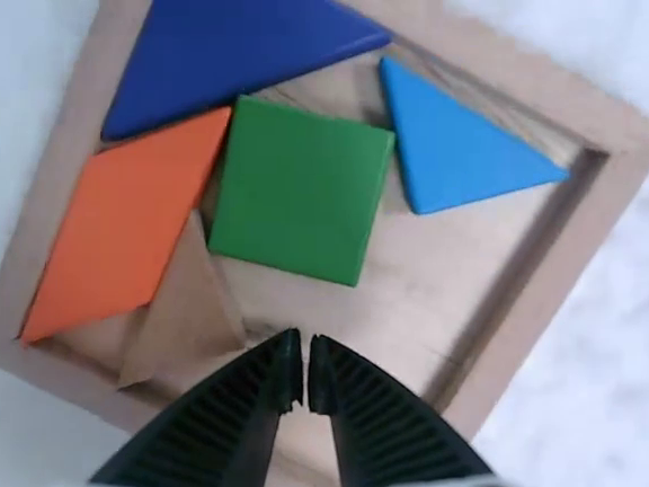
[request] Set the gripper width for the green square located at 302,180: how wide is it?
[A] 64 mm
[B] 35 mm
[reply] B
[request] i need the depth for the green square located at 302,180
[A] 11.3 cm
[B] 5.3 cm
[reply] A
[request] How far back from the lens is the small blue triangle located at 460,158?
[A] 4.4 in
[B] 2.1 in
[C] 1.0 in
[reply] A
